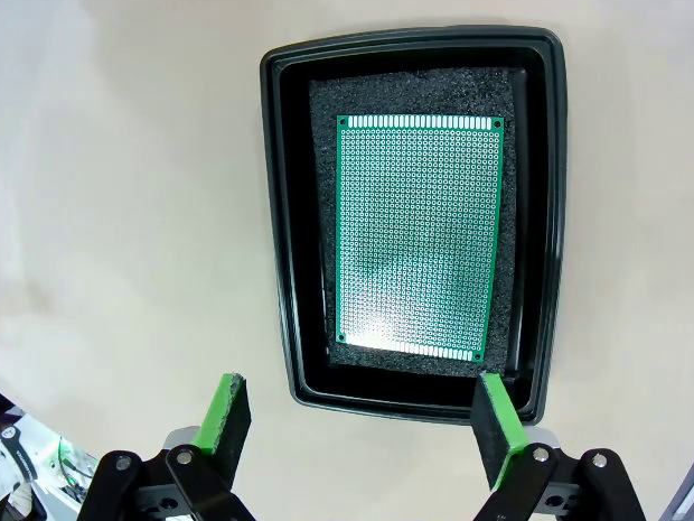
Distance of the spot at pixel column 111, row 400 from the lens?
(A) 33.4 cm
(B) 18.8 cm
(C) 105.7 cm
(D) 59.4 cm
A
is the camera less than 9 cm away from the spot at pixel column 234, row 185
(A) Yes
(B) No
B
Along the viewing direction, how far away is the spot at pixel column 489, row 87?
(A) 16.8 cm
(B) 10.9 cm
A
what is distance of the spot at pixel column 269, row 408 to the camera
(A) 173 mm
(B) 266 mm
B
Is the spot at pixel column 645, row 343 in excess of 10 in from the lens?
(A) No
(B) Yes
A
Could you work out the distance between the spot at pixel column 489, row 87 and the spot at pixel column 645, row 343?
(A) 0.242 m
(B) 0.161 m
B
